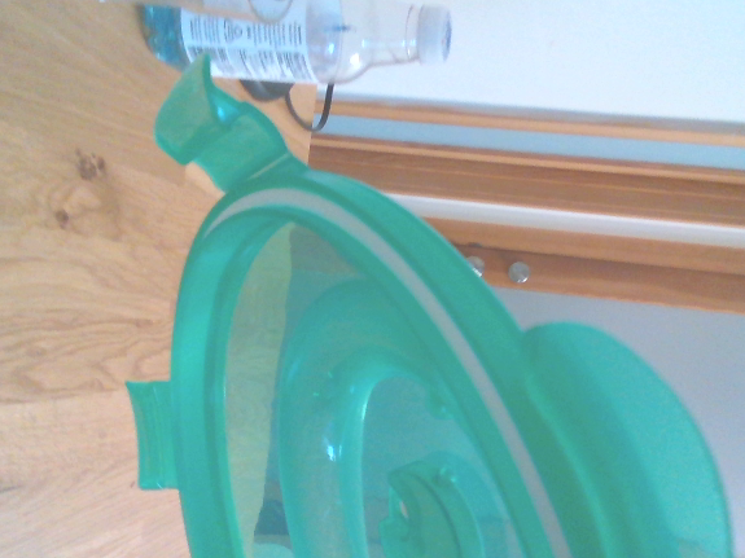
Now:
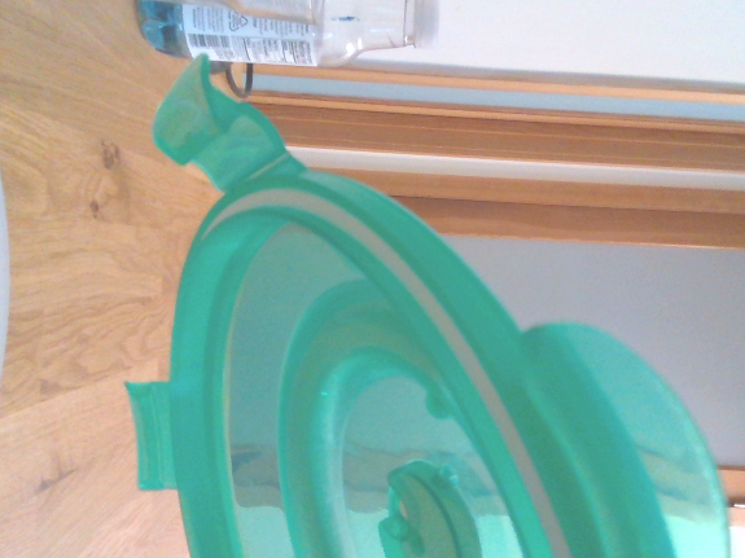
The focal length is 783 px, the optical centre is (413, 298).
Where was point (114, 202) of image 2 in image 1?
[95, 215]
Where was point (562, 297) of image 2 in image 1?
[718, 366]
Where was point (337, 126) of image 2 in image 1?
[477, 176]
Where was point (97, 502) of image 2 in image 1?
[51, 527]
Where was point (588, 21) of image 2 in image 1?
[709, 54]
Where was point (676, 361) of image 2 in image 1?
out of view
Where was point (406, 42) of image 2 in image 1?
[409, 56]
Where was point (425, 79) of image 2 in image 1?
[537, 121]
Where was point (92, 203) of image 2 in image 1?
[58, 213]
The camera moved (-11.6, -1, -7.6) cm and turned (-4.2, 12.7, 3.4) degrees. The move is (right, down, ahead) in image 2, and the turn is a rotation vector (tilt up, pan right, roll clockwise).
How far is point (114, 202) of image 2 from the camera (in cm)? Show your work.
Same point in image 1: (95, 215)
Lens distortion: small
With the camera's turn undone = (95, 215) rotated by (4.2, -12.7, -3.4) degrees = (-143, 169)
Shift in x = -143 - 114 = -257 px
Pixels from centre = -143 - 413 = -556 px
Depth = (focal length · move right - pixels from centre · move ahead) / shift = (783 · (-11.6) - (-556) · (-7.6)) / (-257) = (-9082.8 - 4225.6) / (-257) = -13308.4 / (-257) = 51.8 cm
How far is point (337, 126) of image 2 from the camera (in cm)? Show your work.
Same point in image 1: (477, 176)
Lens distortion: small
With the camera's turn undone = (477, 176) rotated by (4.2, -12.7, -3.4) degrees = (293, 117)
Shift in x = 293 - 337 = -44 px
Pixels from centre = 293 - 413 = -120 px
Depth = (focal length · move right - pixels from centre · move ahead) / shift = (783 · (-11.6) - (-120) · (-7.6)) / (-44) = (-9082.8 - 912) / (-44) = -9994.8 / (-44) = 227.2 cm
